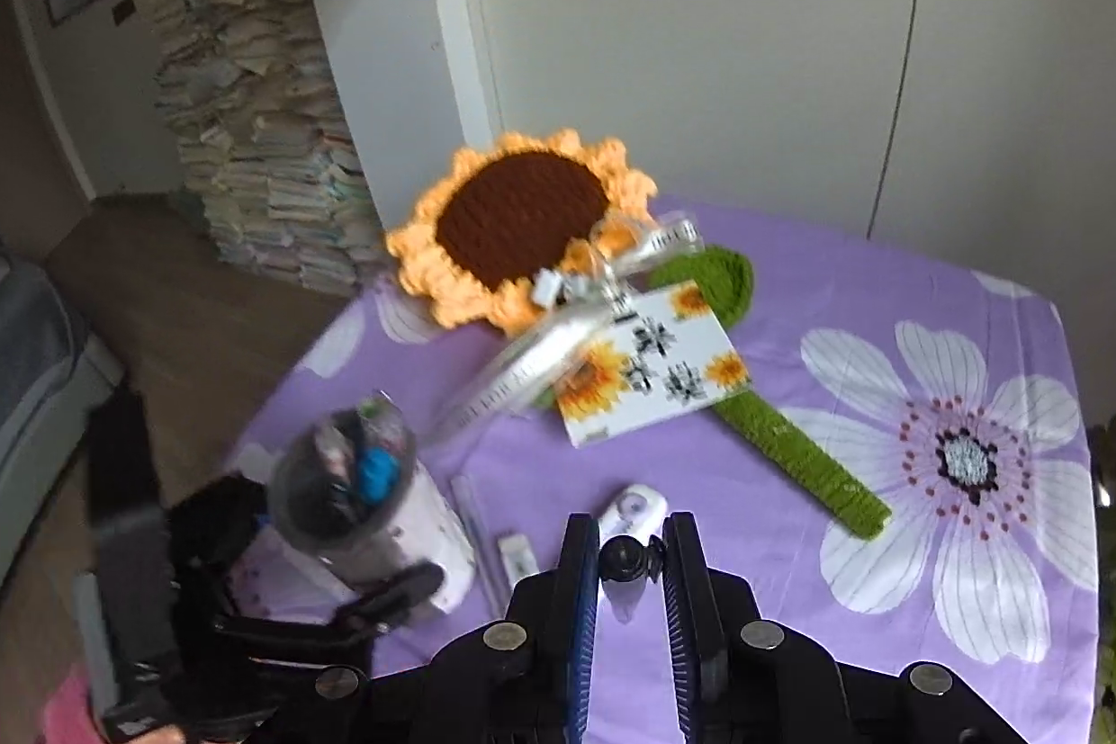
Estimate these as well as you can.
### For my lab report, what is the width of the card? I need it in cm. Answer in JSON.
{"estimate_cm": 10}

### How far into the scene is the cloth at 925,373, counting from the camera? I need it in cm. Answer in JSON.
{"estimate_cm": 35}

### Now find how far the card at 665,361 is from the cloth at 925,373. I need it in cm. Answer in JSON.
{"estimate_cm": 19}

